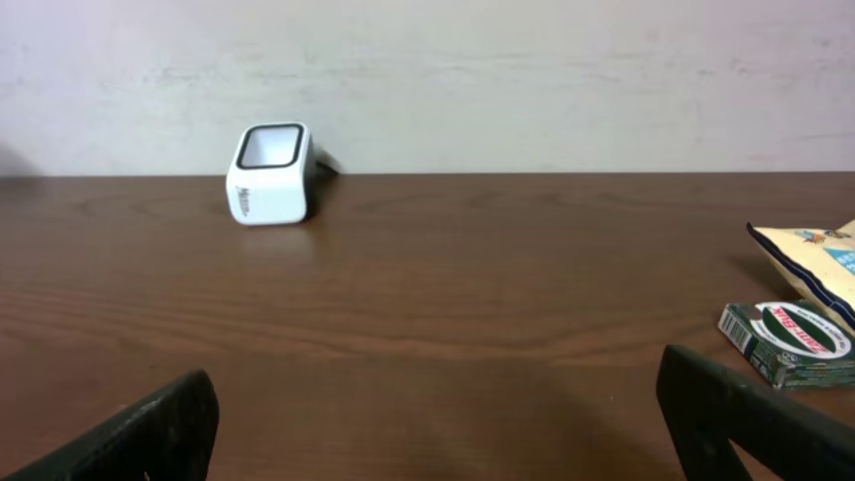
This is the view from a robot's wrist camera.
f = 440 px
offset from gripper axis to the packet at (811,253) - right 30.0 cm / down 7.8 cm
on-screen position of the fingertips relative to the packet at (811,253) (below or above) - below
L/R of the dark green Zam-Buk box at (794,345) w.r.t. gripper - right
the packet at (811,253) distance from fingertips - 38.6 cm
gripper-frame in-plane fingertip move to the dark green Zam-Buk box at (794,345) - right 24.4 cm / down 11.1 cm
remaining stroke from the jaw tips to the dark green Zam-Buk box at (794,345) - 15.9 cm
